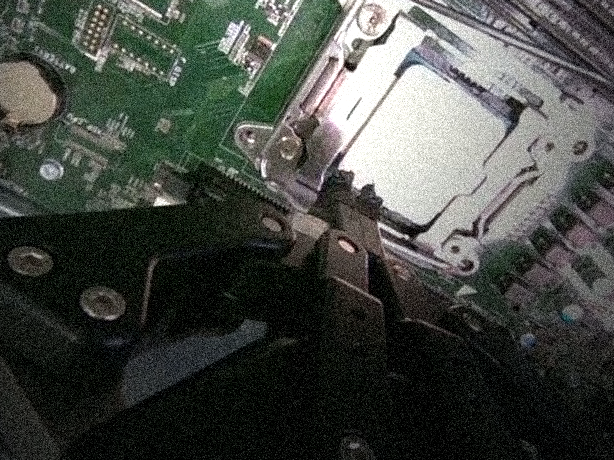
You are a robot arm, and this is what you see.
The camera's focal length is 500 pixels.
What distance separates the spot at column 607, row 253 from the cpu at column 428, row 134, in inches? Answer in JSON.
{"result_in": 3.5}
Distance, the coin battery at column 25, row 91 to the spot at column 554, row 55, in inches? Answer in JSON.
{"result_in": 6.3}
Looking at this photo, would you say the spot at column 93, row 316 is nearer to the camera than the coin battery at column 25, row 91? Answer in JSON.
{"result": true}
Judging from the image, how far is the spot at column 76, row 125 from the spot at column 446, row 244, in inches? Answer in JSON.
{"result_in": 5.2}
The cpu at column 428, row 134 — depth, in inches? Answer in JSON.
{"result_in": 6.2}
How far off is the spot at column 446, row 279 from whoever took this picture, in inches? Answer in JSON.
{"result_in": 7.7}
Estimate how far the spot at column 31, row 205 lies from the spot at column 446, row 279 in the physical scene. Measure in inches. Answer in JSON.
{"result_in": 6.2}
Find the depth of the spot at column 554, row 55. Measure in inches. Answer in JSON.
{"result_in": 5.9}
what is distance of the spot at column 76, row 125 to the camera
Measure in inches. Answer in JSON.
{"result_in": 6.5}
